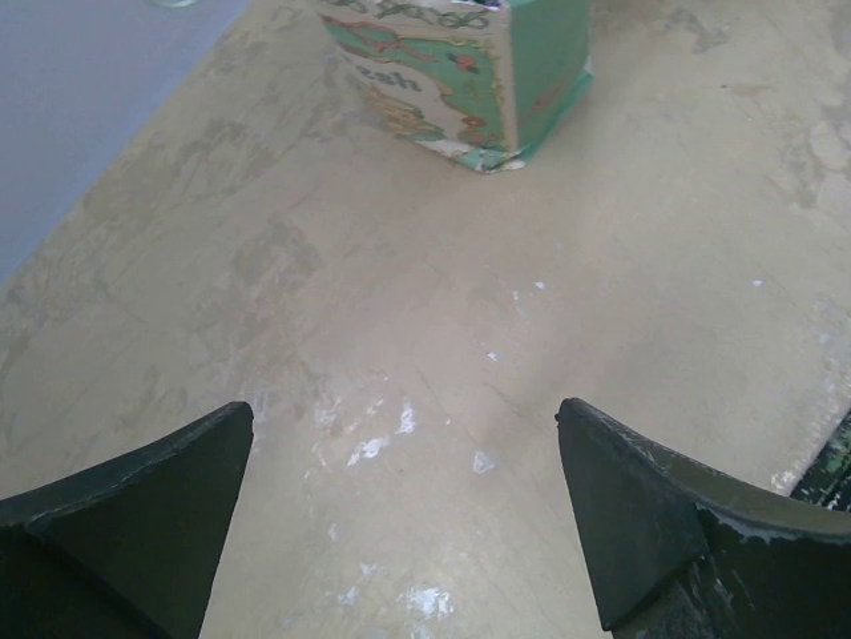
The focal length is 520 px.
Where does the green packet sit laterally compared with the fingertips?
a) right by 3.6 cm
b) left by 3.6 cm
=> a)
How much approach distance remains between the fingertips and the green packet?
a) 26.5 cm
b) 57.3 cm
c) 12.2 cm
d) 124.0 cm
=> a)
